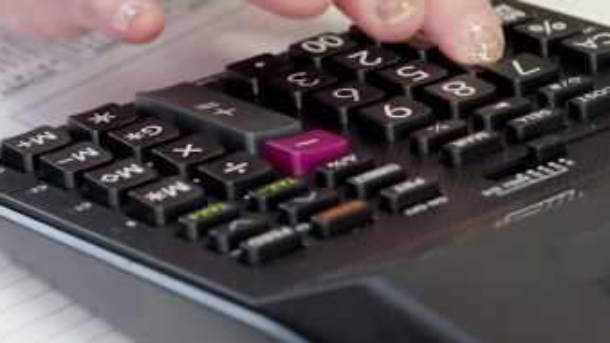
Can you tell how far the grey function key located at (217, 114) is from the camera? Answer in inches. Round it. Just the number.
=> 26
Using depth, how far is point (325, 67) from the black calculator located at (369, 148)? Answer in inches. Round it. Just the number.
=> 2
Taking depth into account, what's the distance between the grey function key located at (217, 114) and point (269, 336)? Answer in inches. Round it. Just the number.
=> 3
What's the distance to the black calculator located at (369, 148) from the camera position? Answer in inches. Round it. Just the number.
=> 25
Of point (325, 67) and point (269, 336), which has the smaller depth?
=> point (269, 336)
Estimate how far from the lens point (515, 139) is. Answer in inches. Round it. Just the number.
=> 25
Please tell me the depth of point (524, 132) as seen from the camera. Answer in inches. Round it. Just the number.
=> 25
